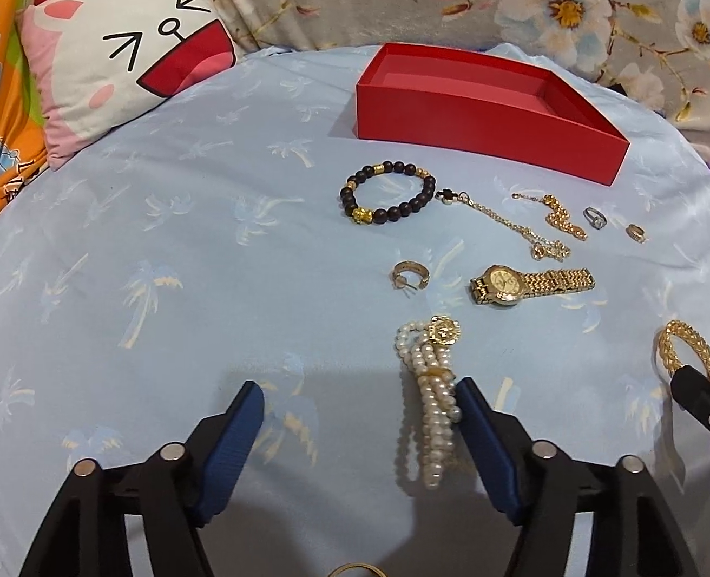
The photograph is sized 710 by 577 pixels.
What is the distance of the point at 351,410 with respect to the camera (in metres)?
0.118

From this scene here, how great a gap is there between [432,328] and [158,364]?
0.403 ft

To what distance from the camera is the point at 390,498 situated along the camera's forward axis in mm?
97

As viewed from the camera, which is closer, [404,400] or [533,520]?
[533,520]

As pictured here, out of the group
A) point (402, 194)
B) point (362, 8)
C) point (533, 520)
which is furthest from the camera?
point (362, 8)

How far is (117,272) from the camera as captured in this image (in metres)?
0.166

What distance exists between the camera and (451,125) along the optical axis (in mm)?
233

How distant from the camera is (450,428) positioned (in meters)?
0.105

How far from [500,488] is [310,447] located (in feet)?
0.224

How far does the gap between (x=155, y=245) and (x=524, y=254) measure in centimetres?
21.9

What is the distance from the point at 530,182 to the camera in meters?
0.221

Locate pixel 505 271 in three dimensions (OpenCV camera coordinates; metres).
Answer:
(0.075, -0.009, 0.154)

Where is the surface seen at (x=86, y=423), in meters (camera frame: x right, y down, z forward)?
(-0.125, 0.061, 0.107)

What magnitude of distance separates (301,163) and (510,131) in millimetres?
166

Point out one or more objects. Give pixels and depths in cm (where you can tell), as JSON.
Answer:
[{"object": "gold watch", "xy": [528, 284], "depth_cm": 15.2}, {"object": "pink cartoon cushion", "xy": [128, 69], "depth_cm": 31.0}, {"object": "black bead bracelet", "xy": [387, 192]}, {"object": "pearl bracelet", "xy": [428, 405]}, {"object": "open red box", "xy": [485, 106], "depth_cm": 21.3}]

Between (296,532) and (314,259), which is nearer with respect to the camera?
(296,532)

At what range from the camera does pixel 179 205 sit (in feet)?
0.668

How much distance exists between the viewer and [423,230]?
18.2cm
